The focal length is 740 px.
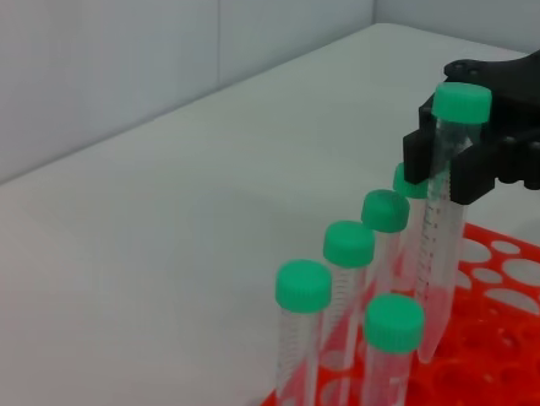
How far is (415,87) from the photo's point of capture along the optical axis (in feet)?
2.70

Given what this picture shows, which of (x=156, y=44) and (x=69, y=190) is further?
(x=156, y=44)

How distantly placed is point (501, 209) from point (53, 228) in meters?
0.34

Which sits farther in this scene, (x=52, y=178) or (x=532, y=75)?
(x=52, y=178)

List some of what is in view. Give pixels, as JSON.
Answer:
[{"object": "green-capped clear tube", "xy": [443, 217]}]

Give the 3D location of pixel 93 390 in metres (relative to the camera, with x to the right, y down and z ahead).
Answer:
(-0.089, 0.095, 0.386)

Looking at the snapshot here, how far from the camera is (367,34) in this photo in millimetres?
996

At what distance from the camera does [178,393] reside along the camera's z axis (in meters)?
0.39

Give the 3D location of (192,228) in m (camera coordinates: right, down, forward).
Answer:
(-0.054, 0.018, 0.528)

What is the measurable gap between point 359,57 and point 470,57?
149mm

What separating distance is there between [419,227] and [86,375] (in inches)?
7.37

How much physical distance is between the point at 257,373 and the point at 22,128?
0.945ft

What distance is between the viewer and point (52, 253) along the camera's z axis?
1.611 ft

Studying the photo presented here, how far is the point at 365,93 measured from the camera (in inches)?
31.28

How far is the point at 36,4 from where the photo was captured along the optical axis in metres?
0.55

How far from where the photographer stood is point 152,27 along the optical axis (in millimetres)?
660

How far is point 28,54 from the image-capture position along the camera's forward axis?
0.56 meters

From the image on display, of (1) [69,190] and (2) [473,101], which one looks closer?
(2) [473,101]
